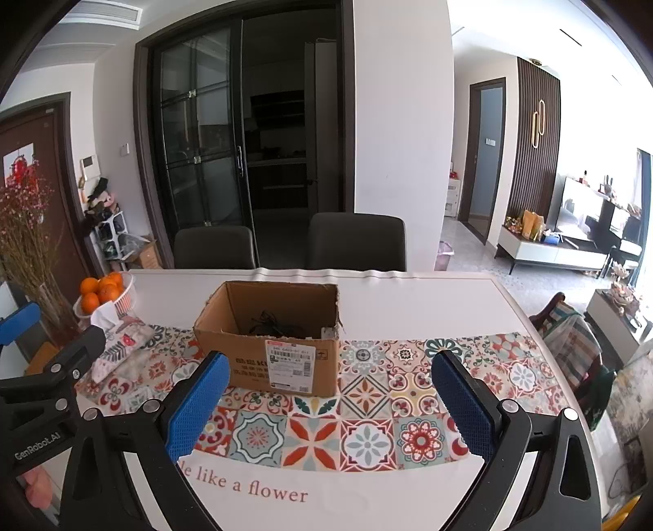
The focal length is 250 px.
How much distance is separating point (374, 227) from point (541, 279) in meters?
2.453

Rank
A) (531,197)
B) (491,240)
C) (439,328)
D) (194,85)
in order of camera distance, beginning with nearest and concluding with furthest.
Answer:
(439,328) < (194,85) < (531,197) < (491,240)

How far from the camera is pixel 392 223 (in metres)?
0.904

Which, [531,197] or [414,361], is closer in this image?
[414,361]

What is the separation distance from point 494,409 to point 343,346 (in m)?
0.483

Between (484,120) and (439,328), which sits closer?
(439,328)

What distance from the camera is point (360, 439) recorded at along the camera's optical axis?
35.5cm

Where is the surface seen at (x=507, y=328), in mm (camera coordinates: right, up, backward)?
(476, -126, -544)

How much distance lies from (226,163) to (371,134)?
0.974 m

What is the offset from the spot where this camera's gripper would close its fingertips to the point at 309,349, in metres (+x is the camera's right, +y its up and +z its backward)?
(-0.031, -0.062, -0.225)

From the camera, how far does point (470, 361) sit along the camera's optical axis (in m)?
0.474

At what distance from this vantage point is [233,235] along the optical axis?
83.8 cm

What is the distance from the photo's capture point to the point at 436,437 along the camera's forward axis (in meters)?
0.343

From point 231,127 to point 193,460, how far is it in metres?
1.723

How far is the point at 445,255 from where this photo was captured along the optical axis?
6.298 feet

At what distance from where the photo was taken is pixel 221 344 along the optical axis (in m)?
0.369

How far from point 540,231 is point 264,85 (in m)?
3.775

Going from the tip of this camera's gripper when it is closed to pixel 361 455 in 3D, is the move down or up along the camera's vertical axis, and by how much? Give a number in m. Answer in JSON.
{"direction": "down", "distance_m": 0.241}

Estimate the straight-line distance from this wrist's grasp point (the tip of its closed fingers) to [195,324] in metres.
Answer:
0.329

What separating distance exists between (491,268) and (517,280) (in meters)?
0.314

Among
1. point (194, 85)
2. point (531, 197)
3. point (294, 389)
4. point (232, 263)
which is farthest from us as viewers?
point (531, 197)

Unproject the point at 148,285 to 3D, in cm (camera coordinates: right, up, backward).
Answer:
(-66.1, -1.6, -74.3)

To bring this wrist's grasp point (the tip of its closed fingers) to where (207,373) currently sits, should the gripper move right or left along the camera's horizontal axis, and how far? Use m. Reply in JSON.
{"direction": "left", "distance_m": 0.052}

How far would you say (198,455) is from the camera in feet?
1.013

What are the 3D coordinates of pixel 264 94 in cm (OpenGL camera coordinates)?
(-87.7, 249.5, -261.1)

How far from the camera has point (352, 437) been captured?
1.179 ft
